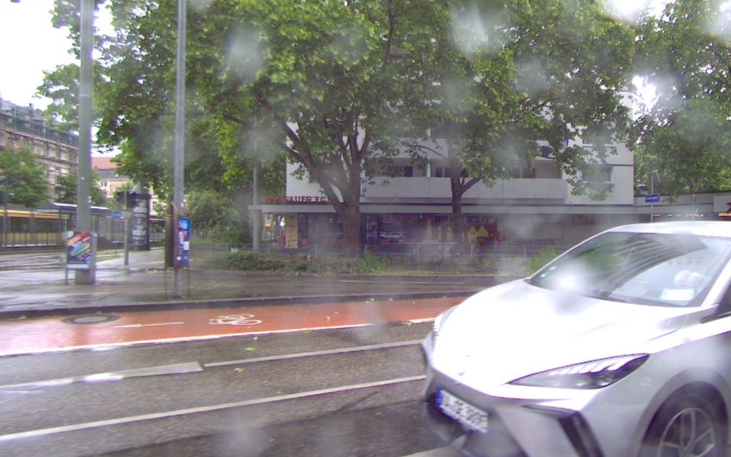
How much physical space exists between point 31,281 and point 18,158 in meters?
69.2

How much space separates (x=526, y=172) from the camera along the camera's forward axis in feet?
133

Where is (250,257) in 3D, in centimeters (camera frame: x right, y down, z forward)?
(-430, 107, 2103)

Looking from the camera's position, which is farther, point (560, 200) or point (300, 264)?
point (560, 200)

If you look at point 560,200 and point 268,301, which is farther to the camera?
point 560,200

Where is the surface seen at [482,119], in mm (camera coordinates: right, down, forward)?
(4882, -4358, 21705)

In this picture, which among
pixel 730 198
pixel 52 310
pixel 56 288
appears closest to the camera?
pixel 52 310

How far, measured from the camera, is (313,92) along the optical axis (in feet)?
49.2

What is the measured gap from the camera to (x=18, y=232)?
3962cm

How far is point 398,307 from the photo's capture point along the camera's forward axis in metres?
10.3

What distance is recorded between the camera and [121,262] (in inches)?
995

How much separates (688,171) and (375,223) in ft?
80.5

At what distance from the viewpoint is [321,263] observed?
66.7ft

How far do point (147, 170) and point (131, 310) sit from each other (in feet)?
151

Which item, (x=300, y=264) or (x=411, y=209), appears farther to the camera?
(x=411, y=209)

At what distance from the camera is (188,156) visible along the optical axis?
4589 cm

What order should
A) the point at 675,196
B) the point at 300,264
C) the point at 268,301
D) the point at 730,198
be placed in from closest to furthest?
the point at 268,301
the point at 300,264
the point at 730,198
the point at 675,196

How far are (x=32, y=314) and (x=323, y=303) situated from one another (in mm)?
4718

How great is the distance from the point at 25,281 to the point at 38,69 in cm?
1428

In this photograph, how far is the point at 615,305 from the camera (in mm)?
3068

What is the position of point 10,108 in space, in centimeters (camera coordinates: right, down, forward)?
(-4690, -1547, 7690)

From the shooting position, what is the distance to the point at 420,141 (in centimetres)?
3854

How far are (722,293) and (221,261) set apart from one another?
1998 cm
